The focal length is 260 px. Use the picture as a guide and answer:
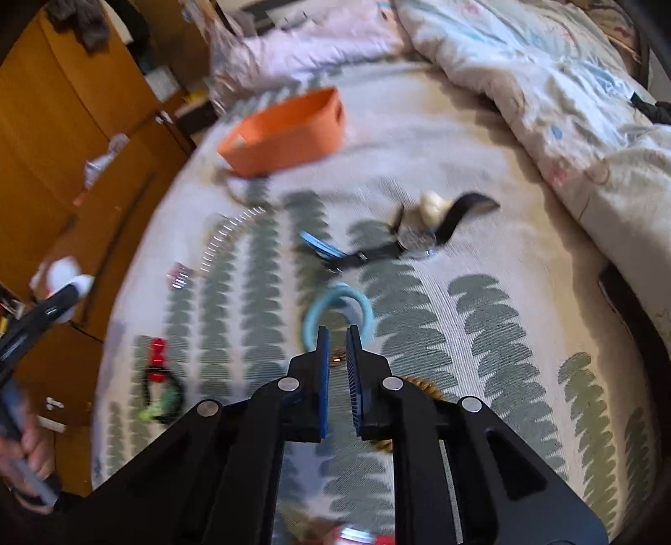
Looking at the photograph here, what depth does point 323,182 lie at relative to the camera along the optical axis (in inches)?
12.04

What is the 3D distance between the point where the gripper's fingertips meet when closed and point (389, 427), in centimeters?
6.7

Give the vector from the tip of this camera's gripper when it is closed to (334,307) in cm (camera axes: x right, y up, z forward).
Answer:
(0.1, 0.5, 8.2)

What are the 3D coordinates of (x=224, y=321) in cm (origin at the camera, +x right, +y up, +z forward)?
(-11.1, -5.4, 25.1)

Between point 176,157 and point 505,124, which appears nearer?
point 505,124

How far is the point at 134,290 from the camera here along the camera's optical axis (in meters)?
0.326

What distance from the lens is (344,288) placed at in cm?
20.8

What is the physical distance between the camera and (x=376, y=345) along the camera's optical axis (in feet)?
0.589

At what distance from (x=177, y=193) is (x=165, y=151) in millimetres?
1123

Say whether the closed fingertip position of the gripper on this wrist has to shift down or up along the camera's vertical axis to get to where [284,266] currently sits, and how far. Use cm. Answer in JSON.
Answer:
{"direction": "up", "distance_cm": 3.9}

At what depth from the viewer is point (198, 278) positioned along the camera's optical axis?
0.298 meters

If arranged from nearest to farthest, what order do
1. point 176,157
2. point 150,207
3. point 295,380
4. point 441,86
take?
1. point 295,380
2. point 441,86
3. point 150,207
4. point 176,157

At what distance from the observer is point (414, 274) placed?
0.201m

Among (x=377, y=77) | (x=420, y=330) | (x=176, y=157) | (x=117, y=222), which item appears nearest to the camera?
(x=420, y=330)

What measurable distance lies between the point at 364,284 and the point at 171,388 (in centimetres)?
23.2

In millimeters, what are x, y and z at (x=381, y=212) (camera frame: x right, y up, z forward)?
(52, 59, 263)

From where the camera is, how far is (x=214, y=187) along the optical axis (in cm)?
40.2

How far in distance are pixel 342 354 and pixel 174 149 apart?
1.649 metres

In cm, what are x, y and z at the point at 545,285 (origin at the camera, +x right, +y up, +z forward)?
(18.3, -1.4, 16.7)

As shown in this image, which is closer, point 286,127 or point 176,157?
point 286,127

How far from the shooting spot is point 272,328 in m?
0.228

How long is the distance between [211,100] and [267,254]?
85.4cm

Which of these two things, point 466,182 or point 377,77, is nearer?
point 466,182

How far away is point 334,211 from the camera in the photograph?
0.278 m

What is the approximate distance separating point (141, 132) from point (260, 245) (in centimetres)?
135.3

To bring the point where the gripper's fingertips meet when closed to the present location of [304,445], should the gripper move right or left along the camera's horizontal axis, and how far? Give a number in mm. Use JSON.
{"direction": "left", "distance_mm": 21}

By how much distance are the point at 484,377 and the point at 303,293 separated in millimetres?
168
